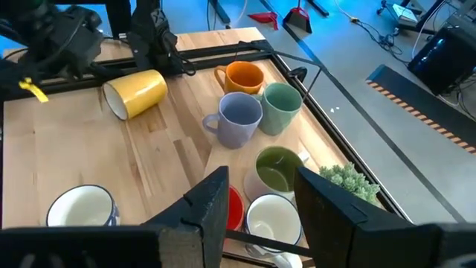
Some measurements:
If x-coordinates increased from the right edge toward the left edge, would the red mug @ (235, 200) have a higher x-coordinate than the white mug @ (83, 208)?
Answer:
No.
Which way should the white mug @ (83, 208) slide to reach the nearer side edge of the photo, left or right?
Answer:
Left.
